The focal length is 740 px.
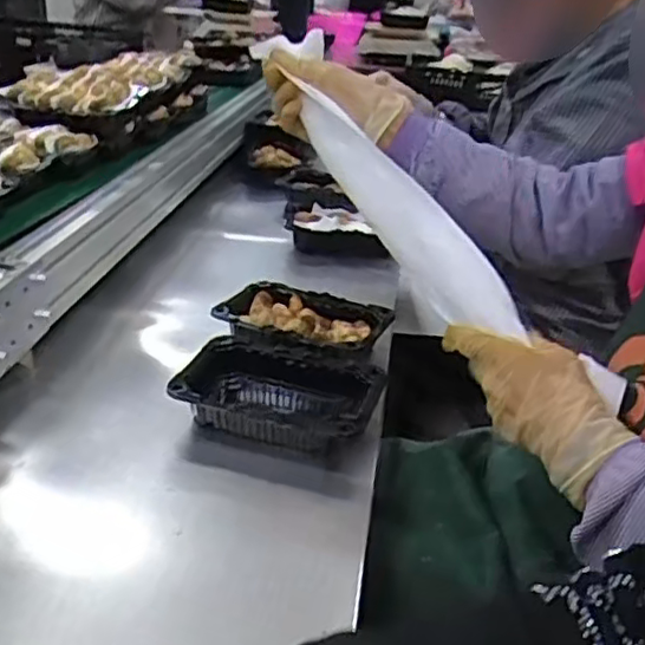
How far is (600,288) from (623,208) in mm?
352

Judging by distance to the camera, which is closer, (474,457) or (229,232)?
(474,457)

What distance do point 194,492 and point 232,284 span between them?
58.8 centimetres

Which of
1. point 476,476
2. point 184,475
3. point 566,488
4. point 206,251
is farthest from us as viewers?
point 206,251

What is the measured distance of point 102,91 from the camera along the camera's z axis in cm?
100.4

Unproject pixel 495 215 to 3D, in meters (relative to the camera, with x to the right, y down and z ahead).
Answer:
(0.180, -0.111, 0.766)

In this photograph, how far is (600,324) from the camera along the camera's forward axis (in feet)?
3.424

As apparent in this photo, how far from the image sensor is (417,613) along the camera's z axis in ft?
1.825

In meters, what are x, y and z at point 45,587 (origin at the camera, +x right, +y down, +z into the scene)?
(-0.198, 0.190, 0.521)

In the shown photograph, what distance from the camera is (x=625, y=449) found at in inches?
19.43

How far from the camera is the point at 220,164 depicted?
138.2cm

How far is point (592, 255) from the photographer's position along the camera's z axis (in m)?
0.771

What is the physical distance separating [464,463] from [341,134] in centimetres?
33.5

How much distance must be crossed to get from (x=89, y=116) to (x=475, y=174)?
522 mm

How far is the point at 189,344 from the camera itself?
1087mm

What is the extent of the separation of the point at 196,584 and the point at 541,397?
0.289 metres

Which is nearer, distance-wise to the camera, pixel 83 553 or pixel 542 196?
pixel 83 553

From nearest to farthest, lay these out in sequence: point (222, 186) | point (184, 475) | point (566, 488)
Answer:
point (566, 488), point (184, 475), point (222, 186)

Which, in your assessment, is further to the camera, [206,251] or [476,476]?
[206,251]

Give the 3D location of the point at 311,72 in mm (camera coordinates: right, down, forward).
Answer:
(-12, -261, 771)

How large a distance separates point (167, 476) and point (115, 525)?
67 millimetres

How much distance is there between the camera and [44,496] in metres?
0.599

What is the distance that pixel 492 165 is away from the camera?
0.782 m
